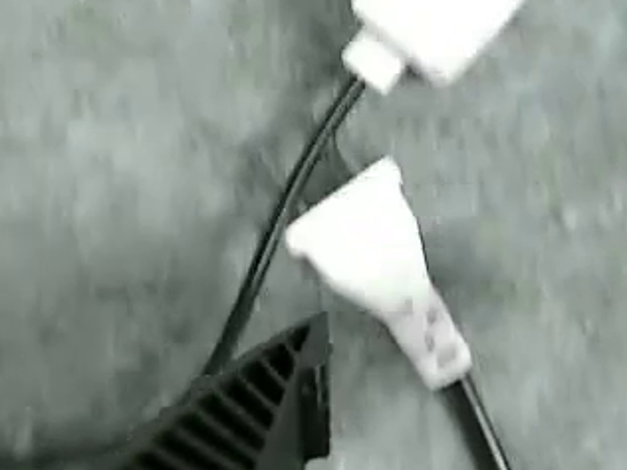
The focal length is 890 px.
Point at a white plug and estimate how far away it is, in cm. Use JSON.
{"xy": [362, 236], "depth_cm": 16.0}
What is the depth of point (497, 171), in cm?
16.8
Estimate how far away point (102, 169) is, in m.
0.18
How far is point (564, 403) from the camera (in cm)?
16.5
